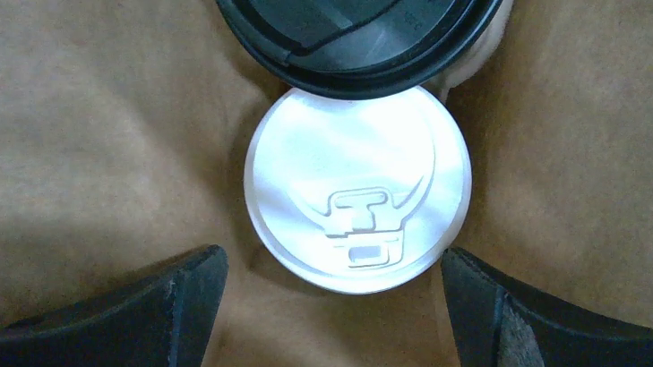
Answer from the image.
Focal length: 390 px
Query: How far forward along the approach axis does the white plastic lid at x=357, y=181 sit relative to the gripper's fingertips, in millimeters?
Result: roughly 23 millimeters
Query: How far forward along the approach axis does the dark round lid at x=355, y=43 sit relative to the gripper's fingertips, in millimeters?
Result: roughly 41 millimeters
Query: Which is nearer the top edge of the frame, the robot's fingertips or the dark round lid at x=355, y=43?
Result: the dark round lid at x=355, y=43
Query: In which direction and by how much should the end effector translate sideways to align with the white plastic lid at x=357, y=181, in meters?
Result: right by 0.010 meters
